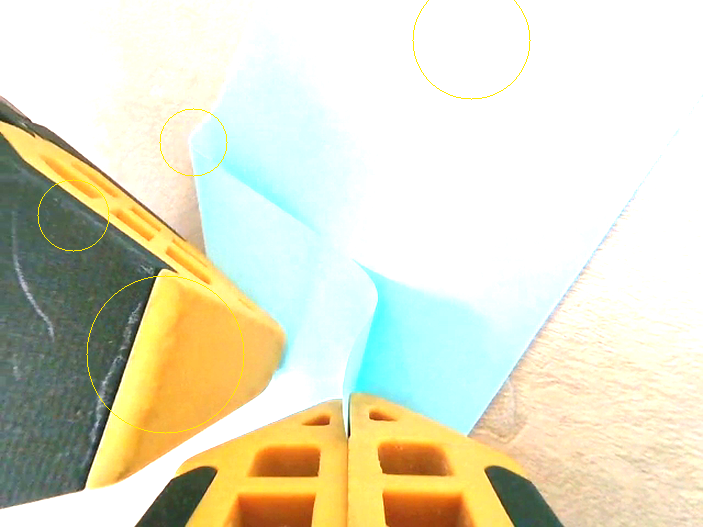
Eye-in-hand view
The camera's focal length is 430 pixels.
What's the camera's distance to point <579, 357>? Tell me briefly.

Maybe 76 millimetres.

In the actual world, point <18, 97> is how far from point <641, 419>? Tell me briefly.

Looks like 225 millimetres.

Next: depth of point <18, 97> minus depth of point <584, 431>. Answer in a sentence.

The gap is 95 millimetres.

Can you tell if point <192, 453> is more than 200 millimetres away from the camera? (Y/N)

N.

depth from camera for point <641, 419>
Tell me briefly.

Somewhere near 71 millimetres.

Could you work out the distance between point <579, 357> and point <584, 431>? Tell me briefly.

Straight line: 13 millimetres.

